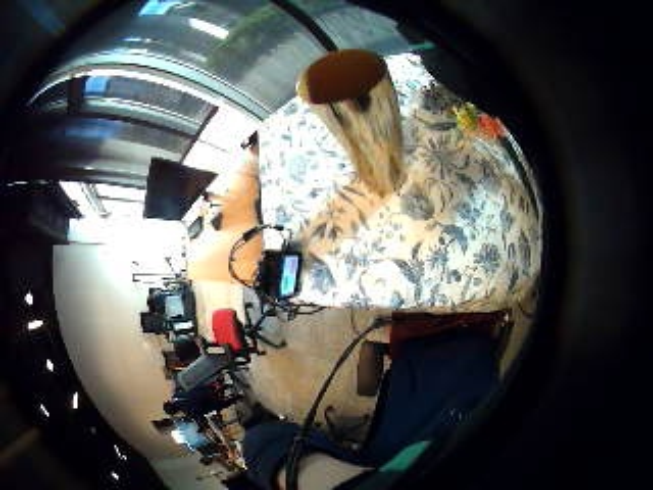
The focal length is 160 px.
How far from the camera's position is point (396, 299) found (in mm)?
267

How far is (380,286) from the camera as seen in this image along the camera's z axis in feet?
0.95

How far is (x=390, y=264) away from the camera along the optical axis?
0.28 meters

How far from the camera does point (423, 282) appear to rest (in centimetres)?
23.3

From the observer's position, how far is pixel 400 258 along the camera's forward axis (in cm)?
26.6

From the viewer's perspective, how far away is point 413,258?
0.25 meters

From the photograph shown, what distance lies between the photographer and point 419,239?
242 mm

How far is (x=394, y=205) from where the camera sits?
27.4 centimetres

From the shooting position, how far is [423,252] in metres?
0.24
